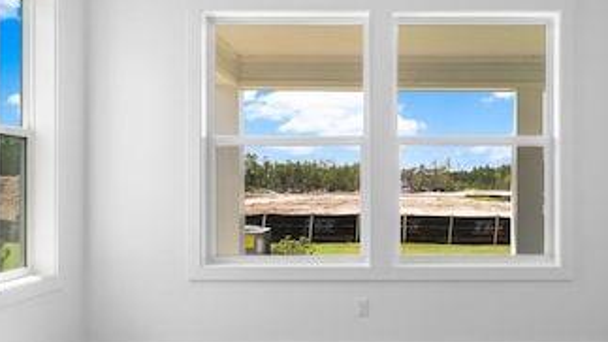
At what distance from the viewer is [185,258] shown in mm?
4171

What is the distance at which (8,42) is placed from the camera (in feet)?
12.0

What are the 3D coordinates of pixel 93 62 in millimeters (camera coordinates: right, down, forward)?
(-1298, -676, 4241)

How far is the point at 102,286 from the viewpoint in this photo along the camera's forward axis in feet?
13.9

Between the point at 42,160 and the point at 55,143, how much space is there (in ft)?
0.40

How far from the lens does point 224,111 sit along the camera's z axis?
4.35 metres

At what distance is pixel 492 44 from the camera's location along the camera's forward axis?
13.6 ft

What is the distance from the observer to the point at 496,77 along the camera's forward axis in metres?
4.12

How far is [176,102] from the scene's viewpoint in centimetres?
420

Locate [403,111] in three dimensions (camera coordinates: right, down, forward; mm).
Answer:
(660, -388, 4168)

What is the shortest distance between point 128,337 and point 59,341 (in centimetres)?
42

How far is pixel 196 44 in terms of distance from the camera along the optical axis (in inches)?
165

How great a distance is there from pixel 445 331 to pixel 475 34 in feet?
6.36

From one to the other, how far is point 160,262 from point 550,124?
2.64 metres

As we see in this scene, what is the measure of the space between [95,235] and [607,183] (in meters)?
3.24

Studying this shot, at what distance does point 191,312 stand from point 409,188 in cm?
160

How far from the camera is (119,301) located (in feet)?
13.8

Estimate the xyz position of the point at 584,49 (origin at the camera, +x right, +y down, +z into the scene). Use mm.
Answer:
(1775, -770, 3900)
